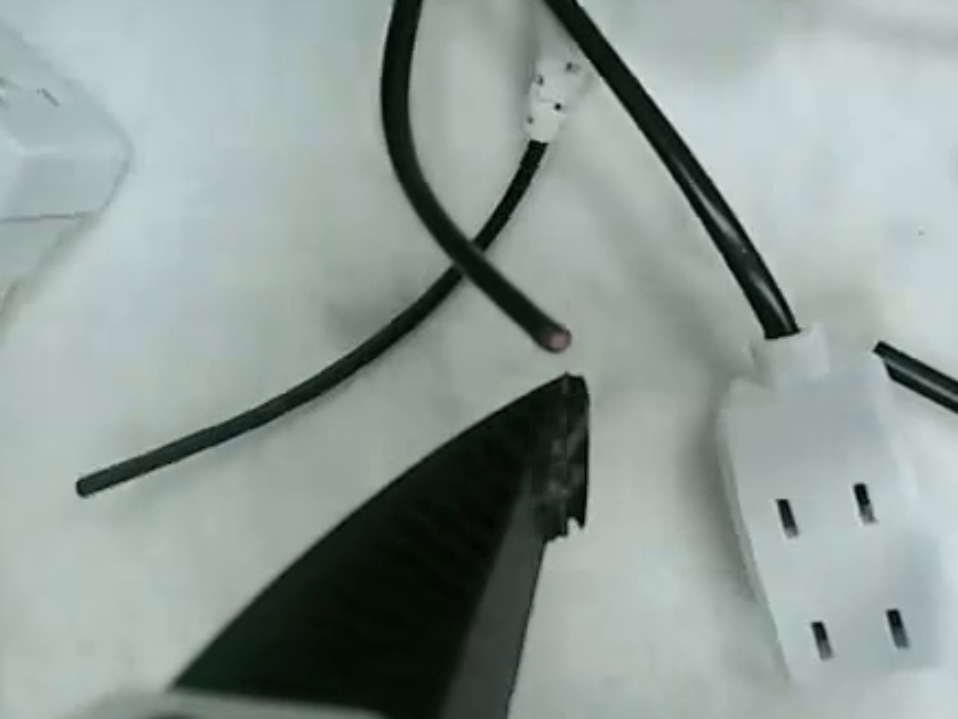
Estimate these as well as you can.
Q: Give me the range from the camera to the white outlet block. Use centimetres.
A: 16.4 cm.
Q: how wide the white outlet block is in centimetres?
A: 3.1 cm.
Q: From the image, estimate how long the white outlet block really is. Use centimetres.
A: 5.8 cm.
